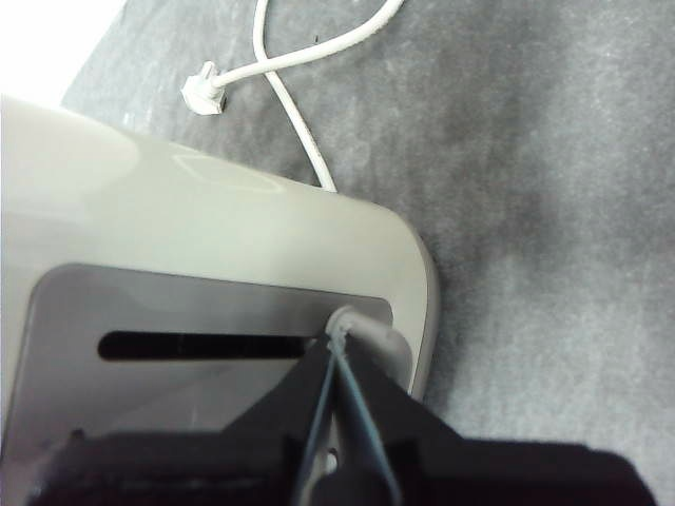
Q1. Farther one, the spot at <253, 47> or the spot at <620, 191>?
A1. Depth comparison of the spot at <253, 47> and the spot at <620, 191>: the farther is the spot at <253, 47>.

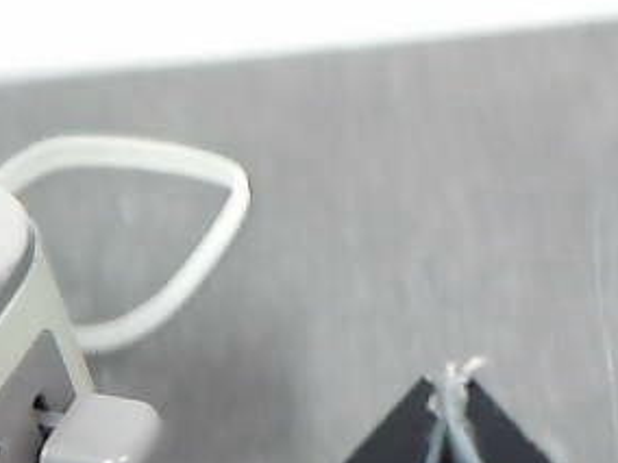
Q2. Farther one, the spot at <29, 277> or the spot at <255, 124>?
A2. Depth comparison of the spot at <29, 277> and the spot at <255, 124>: the farther is the spot at <255, 124>.

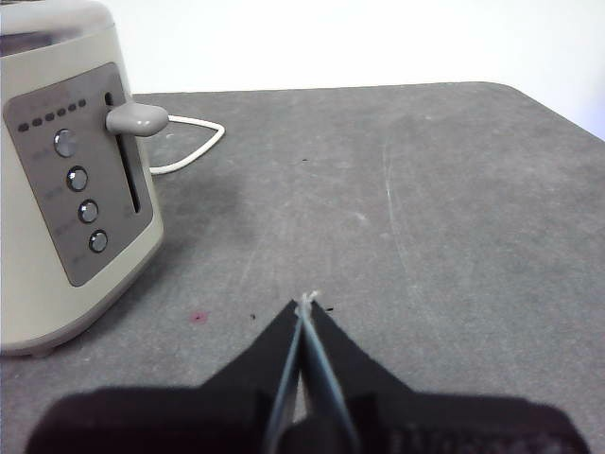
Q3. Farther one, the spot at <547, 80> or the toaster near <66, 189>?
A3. Depth comparison of the spot at <547, 80> and the toaster near <66, 189>: the farther is the spot at <547, 80>.

